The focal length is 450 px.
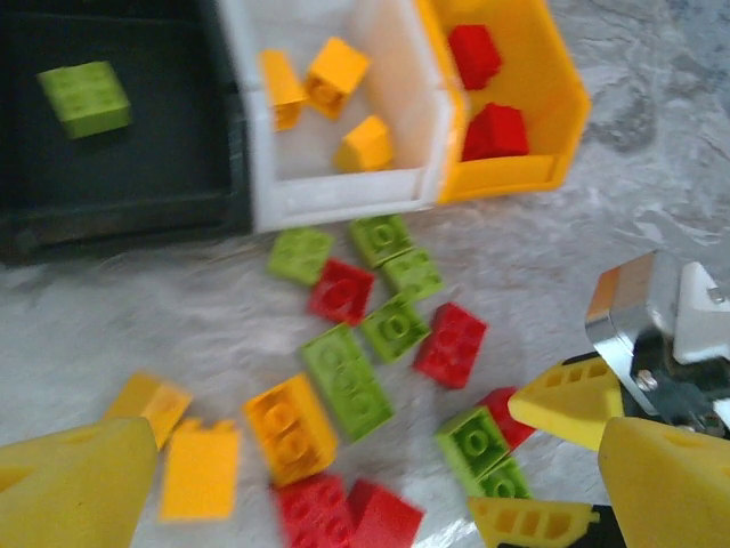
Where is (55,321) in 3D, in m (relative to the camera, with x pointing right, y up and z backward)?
(-0.164, -0.024, -0.230)

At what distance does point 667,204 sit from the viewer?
0.442m

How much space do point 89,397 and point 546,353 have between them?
297mm

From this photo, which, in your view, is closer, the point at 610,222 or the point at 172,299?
the point at 172,299

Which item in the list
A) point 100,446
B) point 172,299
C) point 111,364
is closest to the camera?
point 100,446

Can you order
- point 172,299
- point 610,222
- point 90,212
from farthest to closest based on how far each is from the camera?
point 610,222, point 172,299, point 90,212

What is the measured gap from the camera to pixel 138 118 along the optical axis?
275 millimetres

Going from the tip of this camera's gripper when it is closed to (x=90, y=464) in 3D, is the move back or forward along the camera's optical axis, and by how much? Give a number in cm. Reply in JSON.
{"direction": "back", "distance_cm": 1.8}

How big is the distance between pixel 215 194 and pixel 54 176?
0.097m

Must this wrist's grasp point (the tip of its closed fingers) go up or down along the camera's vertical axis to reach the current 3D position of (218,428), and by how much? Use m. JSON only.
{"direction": "down", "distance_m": 0.040}

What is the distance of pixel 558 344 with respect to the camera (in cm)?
34.2

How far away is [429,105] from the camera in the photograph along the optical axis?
0.272m

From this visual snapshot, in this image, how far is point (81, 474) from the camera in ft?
0.237

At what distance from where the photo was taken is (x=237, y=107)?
0.707 feet

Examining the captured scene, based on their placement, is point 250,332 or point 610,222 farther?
point 610,222

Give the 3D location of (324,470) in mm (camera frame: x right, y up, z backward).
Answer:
(-26, -112, -254)

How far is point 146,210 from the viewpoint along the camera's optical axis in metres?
0.223

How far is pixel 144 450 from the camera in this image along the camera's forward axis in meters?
0.091

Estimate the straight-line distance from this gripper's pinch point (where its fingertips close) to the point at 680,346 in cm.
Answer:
9.2

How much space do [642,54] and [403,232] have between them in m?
0.425

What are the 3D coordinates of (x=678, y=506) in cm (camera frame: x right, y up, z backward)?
(4.9, -3.7, -7.0)

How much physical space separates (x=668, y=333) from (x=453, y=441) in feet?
0.565

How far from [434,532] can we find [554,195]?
0.928 ft

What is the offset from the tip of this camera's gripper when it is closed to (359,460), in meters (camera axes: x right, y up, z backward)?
(-0.008, -0.075, -0.171)

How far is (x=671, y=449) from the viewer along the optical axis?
0.241 ft

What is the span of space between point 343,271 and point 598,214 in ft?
0.860

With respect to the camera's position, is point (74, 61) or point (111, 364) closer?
point (111, 364)
